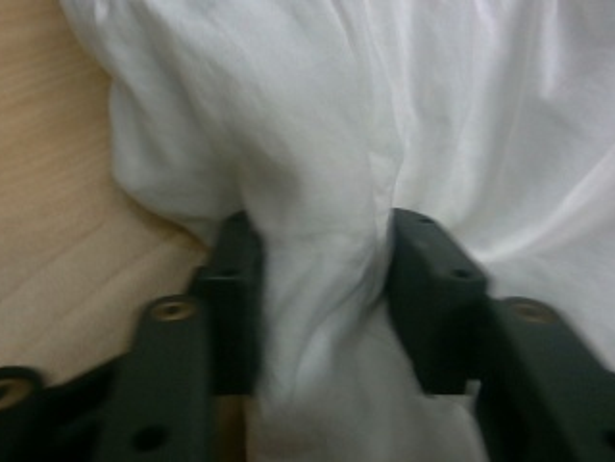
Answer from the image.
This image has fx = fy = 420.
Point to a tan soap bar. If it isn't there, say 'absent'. absent
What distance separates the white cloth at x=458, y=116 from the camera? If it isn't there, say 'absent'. 12.9cm
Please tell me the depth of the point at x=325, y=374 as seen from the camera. 8.5cm
